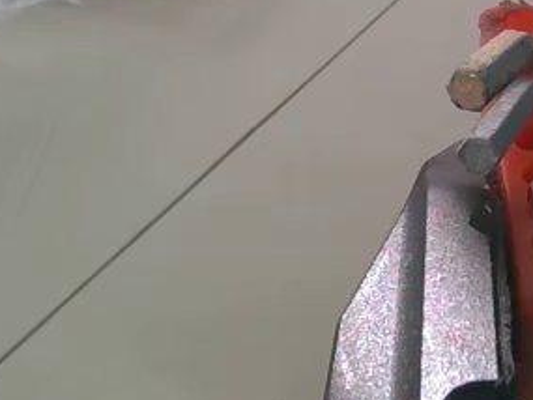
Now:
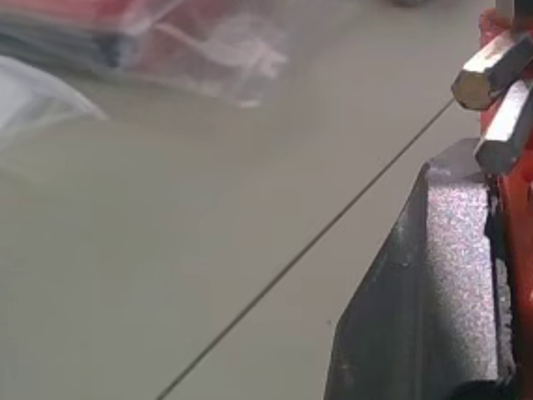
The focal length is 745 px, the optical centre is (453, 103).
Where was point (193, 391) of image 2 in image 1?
[169, 229]
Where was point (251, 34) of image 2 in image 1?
out of view
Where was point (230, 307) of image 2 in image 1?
[201, 164]
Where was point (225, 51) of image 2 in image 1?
out of view
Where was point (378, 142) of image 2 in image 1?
[338, 28]
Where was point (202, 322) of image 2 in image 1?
[176, 176]
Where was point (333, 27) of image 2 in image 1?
out of view
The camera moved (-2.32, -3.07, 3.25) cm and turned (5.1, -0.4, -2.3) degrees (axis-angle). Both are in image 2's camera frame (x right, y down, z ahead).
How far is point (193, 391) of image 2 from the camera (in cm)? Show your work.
Same point in image 1: (169, 229)
Lens distortion: small
Corrected for the turn = (169, 229) rotated by (-5.1, 0.4, 2.3) degrees = (163, 286)
Parallax in y = 286 − 391 = -105 px
Pixels from centre = 286 − 103 = 183 px
Depth = (focal length × move down − pixels from centre × move ahead) ÷ parallax = (745 × (-3.07) − 183 × 3.25) ÷ (-105) = (-2287.15 − 594.75) ÷ (-105) = -2881.9 ÷ (-105) = 27.4 cm
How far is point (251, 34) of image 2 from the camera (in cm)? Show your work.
Same point in image 1: out of view, so can't triangulate
Depth ≈ 45.8 cm
